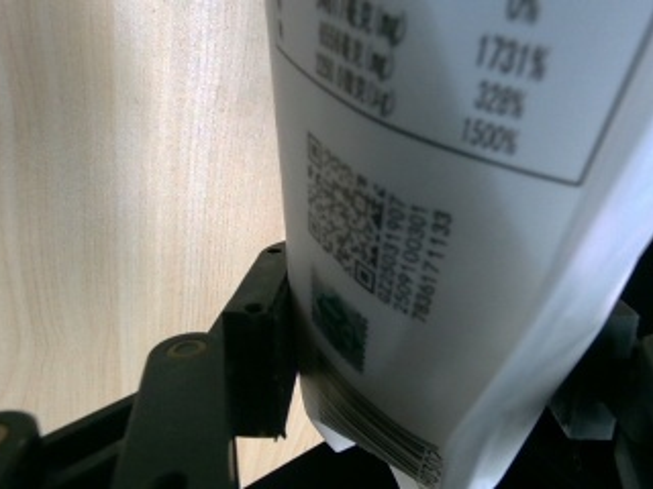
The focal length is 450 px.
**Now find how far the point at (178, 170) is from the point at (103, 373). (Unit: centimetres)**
10.4 centimetres

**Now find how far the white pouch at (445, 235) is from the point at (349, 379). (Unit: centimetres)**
3.6 centimetres

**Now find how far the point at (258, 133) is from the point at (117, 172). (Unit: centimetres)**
6.0 centimetres

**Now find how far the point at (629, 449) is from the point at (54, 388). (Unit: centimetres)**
21.7 centimetres

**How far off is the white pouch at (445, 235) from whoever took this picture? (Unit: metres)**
0.053 metres

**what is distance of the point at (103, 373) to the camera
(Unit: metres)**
0.215 metres

